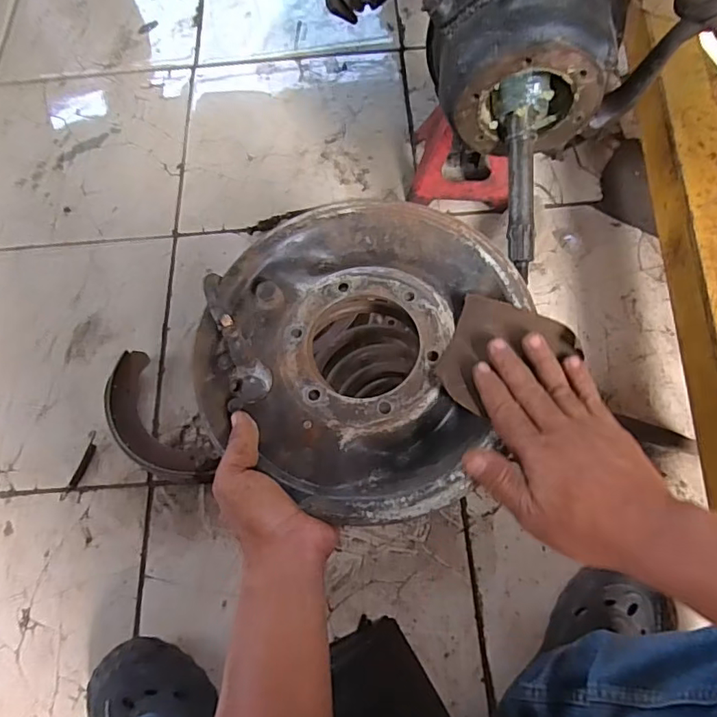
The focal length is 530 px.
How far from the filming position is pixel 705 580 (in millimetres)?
281

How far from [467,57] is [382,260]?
8.26 inches

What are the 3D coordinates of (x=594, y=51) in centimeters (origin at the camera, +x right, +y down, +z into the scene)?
(21.3, -27.7, 48.0)

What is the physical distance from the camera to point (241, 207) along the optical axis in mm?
885

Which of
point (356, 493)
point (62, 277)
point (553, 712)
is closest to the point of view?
point (356, 493)

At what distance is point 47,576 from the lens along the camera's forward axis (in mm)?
672

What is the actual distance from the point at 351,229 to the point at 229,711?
1.206 feet

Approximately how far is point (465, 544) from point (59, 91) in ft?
3.467

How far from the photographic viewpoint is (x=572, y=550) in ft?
1.054

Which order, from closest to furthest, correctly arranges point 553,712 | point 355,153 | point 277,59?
1. point 553,712
2. point 355,153
3. point 277,59

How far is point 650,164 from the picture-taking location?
0.739 meters

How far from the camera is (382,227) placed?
1.561ft

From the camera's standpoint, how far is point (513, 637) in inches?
24.36

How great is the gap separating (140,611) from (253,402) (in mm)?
390

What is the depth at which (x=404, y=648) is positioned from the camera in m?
0.488

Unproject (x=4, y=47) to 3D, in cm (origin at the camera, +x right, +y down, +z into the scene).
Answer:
(-69.3, -60.8, 104.4)

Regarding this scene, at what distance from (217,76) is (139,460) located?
28.75 inches

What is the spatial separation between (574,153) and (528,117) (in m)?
0.397

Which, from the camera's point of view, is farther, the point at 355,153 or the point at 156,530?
the point at 355,153

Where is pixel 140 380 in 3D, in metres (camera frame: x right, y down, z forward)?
(-0.307, 0.031, 0.753)

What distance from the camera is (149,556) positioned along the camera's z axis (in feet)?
2.207

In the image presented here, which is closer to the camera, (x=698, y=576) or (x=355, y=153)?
(x=698, y=576)
